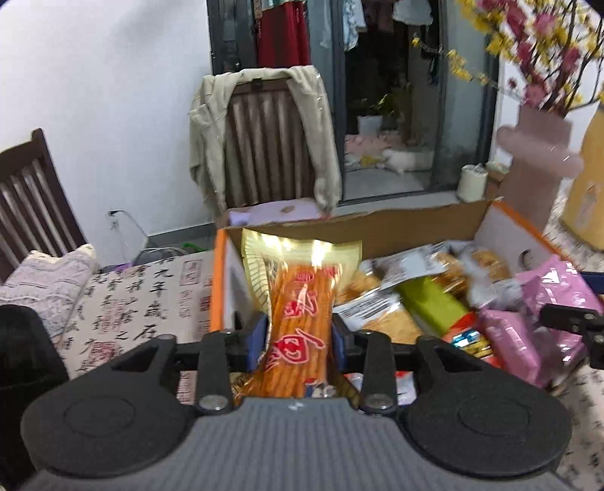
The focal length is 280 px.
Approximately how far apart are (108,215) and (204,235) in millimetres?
586

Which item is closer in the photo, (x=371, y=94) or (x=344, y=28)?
(x=344, y=28)

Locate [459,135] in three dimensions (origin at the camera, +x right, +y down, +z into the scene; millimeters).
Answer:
(1360, -977, 1953)

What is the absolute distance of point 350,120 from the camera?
10.151 feet

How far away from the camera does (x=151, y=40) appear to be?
98.2 cm

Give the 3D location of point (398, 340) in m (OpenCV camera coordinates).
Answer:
(0.075, 0.066, 0.193)

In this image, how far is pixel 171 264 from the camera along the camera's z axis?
322 mm

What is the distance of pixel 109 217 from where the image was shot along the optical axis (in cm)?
108.3

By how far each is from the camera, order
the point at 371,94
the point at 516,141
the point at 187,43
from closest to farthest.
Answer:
the point at 516,141 < the point at 187,43 < the point at 371,94

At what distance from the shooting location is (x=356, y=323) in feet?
0.69

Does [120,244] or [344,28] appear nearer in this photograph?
[120,244]

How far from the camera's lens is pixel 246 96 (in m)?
0.89

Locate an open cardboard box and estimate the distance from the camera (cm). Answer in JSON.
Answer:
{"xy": [378, 230], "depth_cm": 28.2}

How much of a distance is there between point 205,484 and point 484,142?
9.033 feet

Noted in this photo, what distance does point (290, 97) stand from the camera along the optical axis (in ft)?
3.00

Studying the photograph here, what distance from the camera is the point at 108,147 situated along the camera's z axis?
1.10 m

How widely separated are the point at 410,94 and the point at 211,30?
2.77 meters

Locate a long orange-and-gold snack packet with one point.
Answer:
(298, 302)

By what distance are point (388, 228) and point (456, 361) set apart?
8.64 inches
